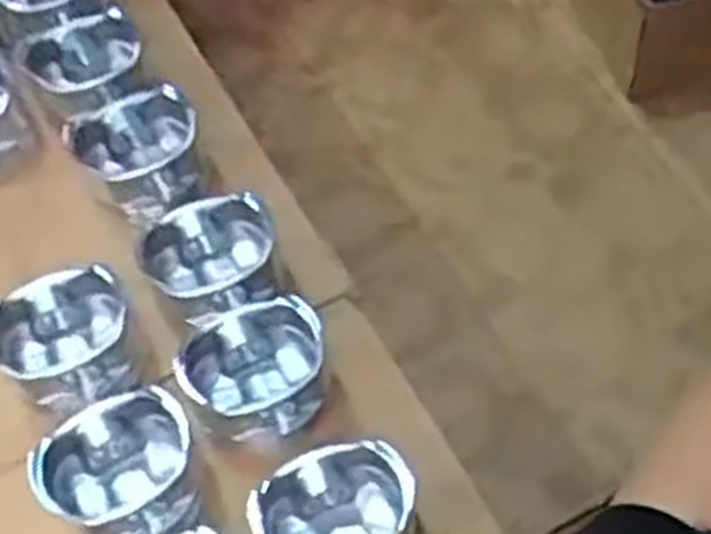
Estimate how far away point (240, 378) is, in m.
0.547
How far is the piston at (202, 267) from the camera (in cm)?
61.7
